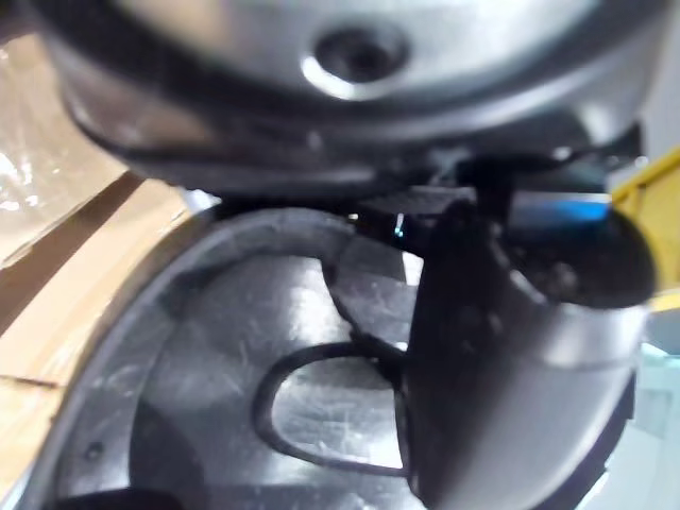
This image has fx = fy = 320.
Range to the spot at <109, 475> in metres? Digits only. 0.069
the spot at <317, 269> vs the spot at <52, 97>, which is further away spot at <52, 97>
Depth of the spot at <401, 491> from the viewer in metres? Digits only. 0.098
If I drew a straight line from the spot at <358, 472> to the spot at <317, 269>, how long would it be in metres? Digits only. 0.063
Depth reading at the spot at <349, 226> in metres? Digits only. 0.077
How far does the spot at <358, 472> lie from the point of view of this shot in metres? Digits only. 0.095
